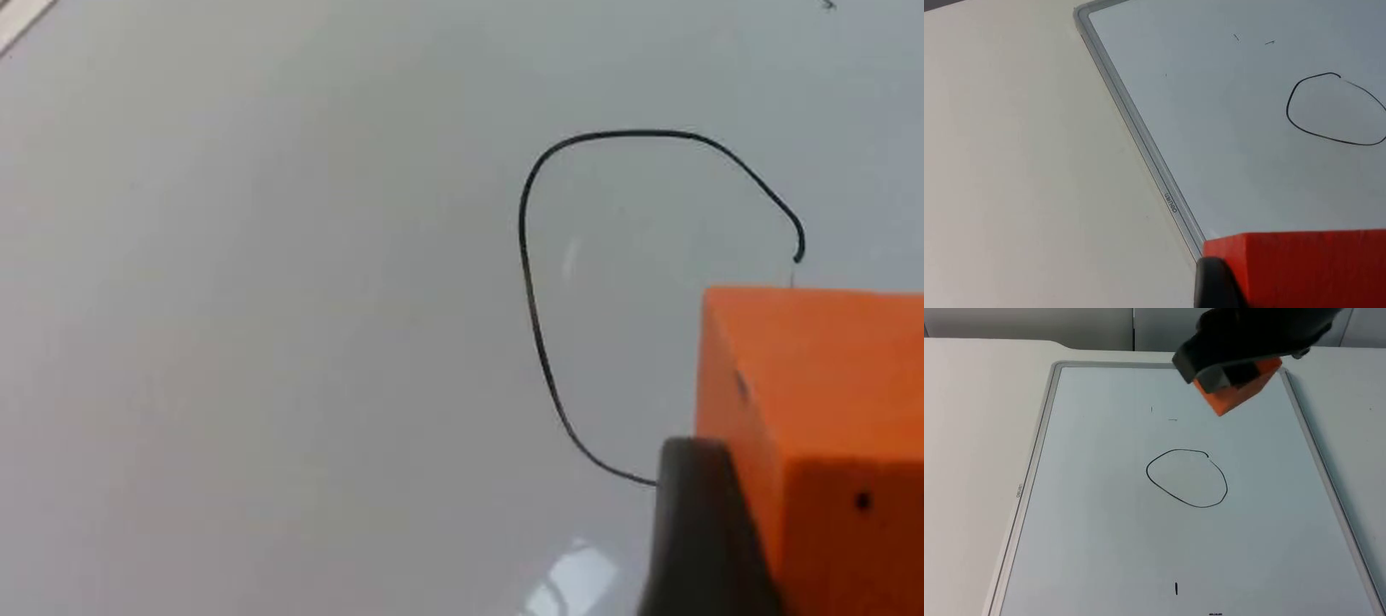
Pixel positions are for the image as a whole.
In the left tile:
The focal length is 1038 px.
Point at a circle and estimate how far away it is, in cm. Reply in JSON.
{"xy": [648, 293], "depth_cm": 31.5}
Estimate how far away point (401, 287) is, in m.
0.305
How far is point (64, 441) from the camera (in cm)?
28.3
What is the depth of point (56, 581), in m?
0.276
